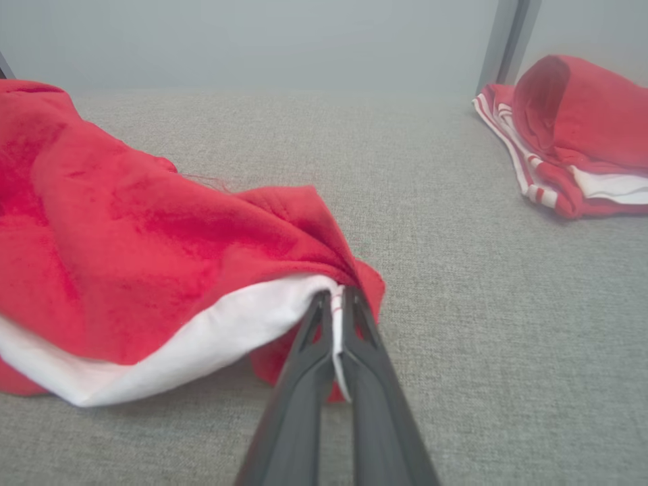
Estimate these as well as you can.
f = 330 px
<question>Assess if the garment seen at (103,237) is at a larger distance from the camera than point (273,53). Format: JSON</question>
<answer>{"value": false}</answer>
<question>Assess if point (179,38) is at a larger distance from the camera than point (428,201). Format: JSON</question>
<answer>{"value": true}</answer>
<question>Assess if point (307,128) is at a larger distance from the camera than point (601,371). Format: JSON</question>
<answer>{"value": true}</answer>
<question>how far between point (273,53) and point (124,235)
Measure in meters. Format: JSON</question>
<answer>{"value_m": 0.616}</answer>
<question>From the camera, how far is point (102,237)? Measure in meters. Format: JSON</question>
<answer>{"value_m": 0.135}</answer>
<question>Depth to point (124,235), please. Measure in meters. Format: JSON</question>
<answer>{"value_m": 0.137}</answer>
